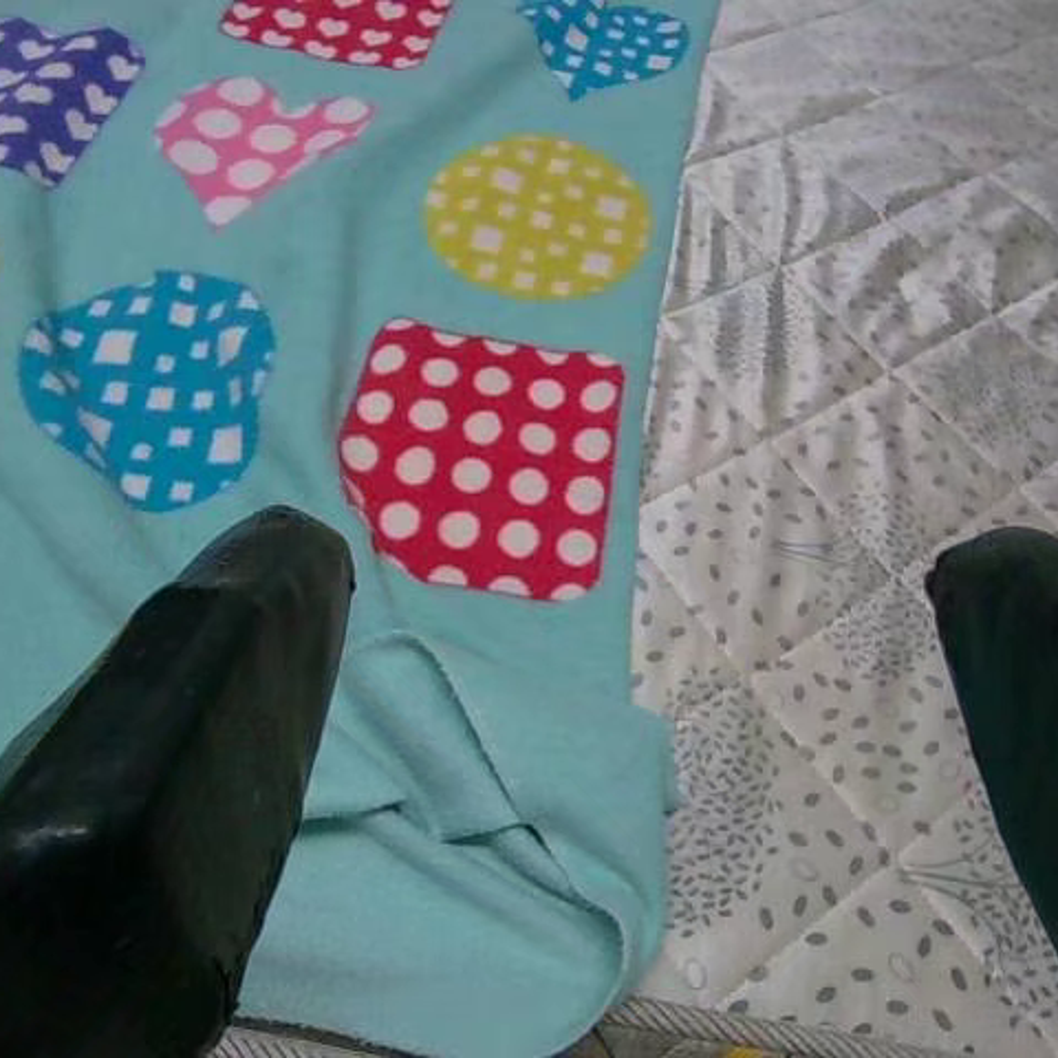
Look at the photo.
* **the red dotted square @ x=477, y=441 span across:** 13.7 cm
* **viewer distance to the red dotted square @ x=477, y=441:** 45.0 cm
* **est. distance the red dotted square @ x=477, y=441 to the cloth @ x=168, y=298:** 17.8 cm
